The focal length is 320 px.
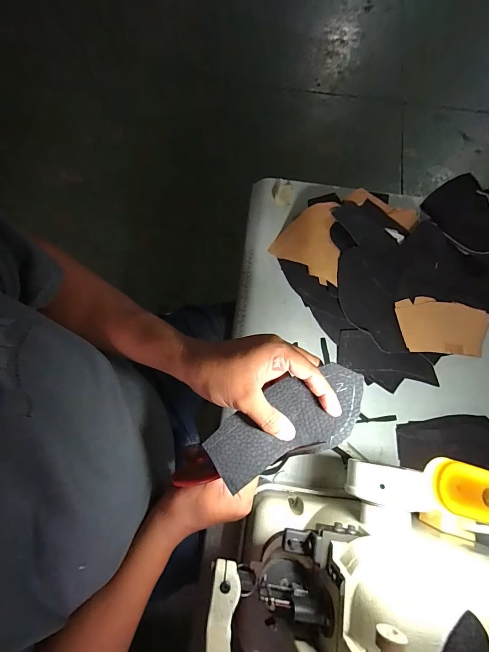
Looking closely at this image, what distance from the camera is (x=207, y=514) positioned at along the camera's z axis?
13.13 inches

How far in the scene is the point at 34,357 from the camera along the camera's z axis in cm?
25.3

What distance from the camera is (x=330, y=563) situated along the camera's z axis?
0.301 metres

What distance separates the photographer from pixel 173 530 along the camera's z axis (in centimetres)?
33.4

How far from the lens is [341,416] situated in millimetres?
330

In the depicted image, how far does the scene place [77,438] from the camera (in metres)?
0.271

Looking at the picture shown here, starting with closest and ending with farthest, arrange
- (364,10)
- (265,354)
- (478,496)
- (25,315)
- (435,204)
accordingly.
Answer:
(478,496), (25,315), (265,354), (435,204), (364,10)

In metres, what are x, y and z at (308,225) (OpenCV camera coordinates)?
(0.112, -0.180, 0.604)

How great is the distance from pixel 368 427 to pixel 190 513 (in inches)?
13.67

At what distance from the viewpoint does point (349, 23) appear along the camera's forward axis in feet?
7.092

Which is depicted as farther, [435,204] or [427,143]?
[427,143]

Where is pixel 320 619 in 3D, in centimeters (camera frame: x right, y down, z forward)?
(6.7, 26.6, 28.0)

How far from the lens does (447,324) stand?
58.9 centimetres

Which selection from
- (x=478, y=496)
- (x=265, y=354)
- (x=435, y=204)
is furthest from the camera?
(x=435, y=204)

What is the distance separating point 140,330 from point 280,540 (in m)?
0.267

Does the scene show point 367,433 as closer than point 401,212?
Yes

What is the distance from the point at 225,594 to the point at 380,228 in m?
0.605

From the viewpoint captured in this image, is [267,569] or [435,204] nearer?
[267,569]

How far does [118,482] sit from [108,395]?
0.089 meters

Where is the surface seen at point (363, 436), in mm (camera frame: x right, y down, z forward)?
(196, 189, 547)

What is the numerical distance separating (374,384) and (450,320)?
172mm

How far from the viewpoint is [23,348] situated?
0.805ft

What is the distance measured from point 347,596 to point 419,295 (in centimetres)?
48.0
